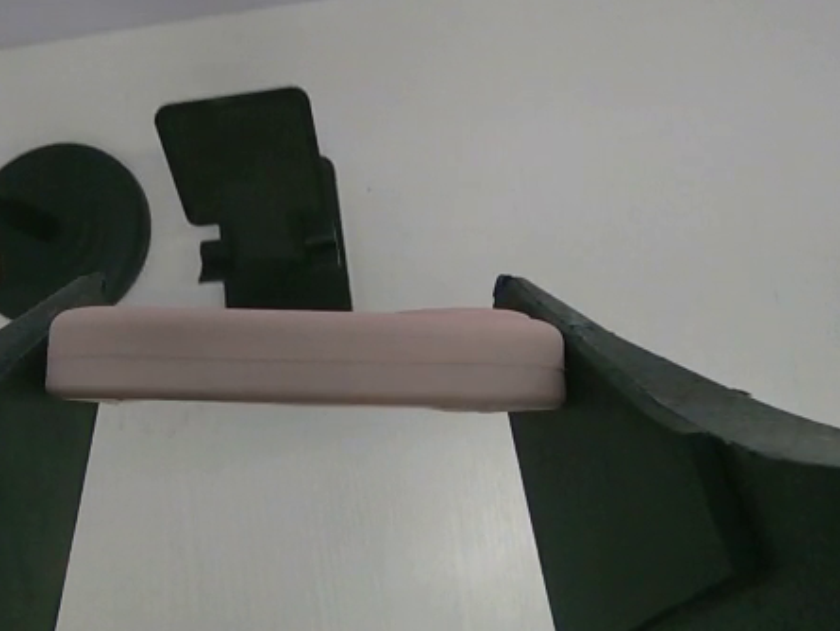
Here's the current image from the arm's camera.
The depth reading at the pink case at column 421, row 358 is 102 millimetres.
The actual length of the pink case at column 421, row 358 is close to 73 millimetres.
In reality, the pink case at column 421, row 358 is 12 millimetres wide.
